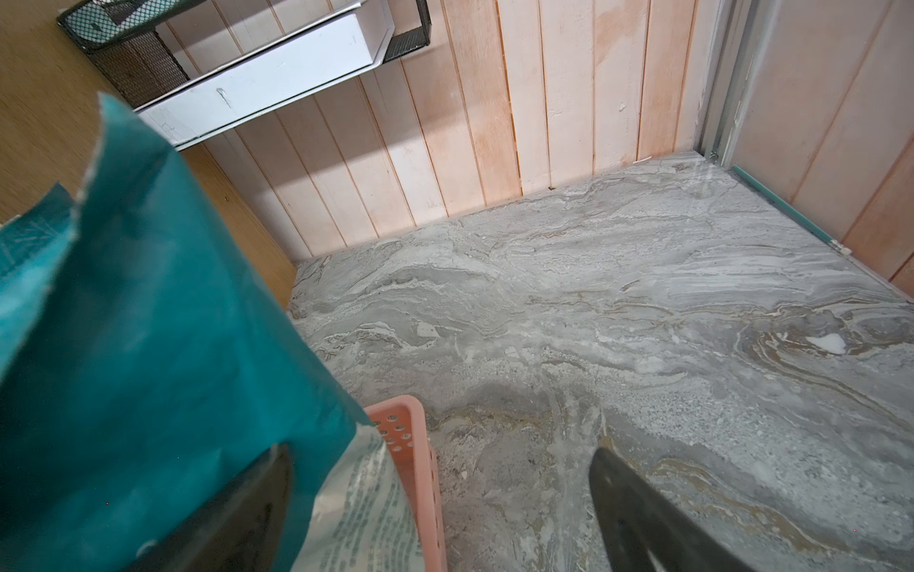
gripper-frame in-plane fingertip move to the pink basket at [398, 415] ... left by 1.4 inches / down by 4.9 inches
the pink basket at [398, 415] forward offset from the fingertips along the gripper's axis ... 5.1 inches
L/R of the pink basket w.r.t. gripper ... left
